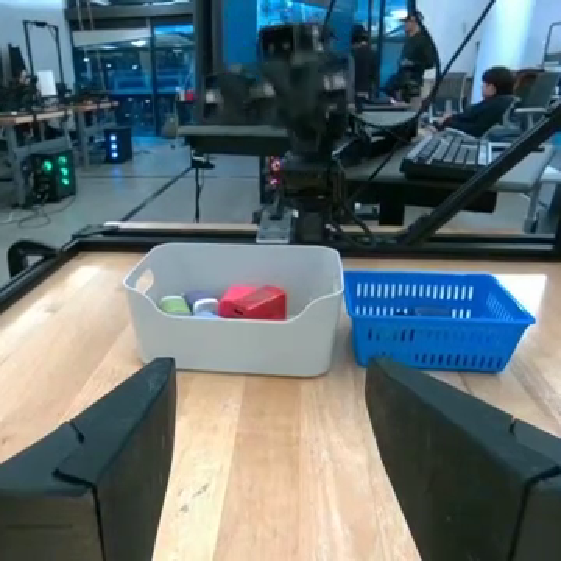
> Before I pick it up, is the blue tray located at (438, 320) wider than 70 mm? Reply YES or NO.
YES
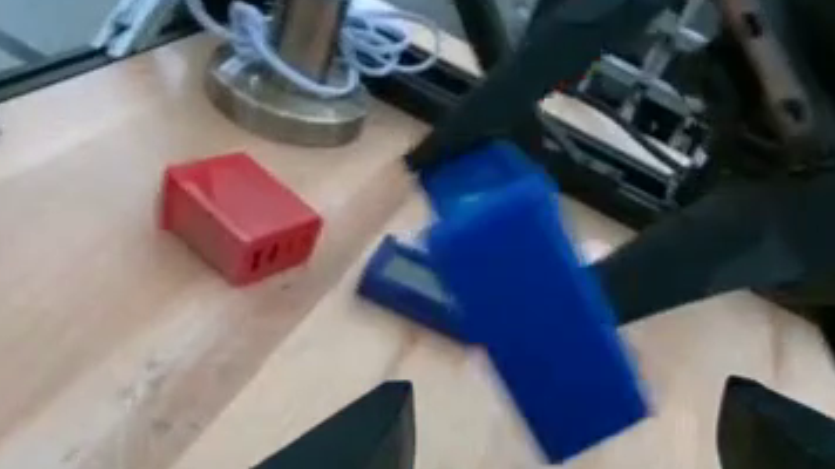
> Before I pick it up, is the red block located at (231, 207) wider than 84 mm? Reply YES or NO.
NO
